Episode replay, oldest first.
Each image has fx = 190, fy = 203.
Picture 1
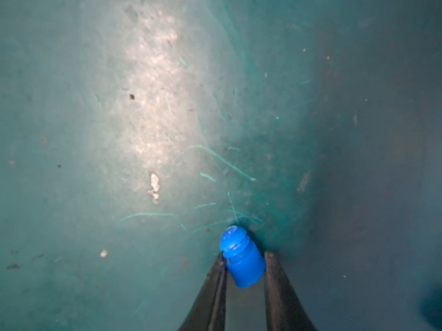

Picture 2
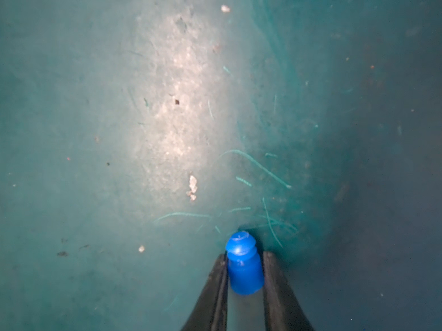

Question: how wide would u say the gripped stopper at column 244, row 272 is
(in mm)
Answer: 15

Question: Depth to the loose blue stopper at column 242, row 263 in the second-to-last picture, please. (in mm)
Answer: 85

